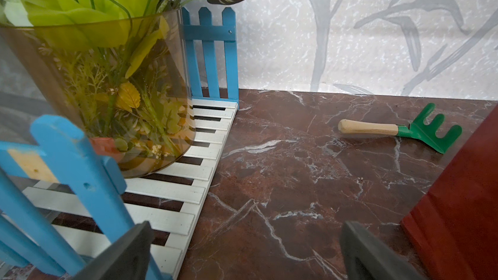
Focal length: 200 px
(1) Give the straight-line distance between the wooden handle near <350, 126> and the tool tip.
Solution: 275 millimetres
